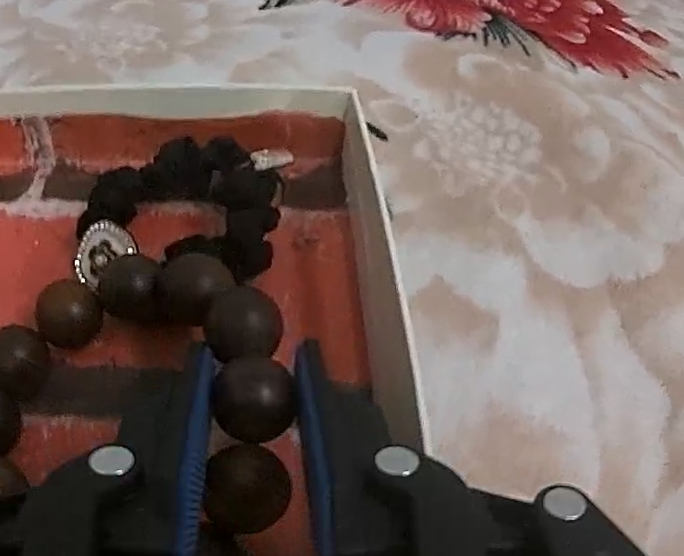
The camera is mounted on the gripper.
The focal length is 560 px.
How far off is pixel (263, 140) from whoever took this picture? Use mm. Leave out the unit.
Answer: 195
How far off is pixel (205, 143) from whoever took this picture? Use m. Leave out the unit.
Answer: 0.191
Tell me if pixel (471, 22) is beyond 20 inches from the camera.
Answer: no
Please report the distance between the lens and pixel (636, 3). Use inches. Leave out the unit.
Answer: 15.2
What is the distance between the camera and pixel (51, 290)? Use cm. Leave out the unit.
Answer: 13.7
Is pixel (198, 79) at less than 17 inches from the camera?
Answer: yes
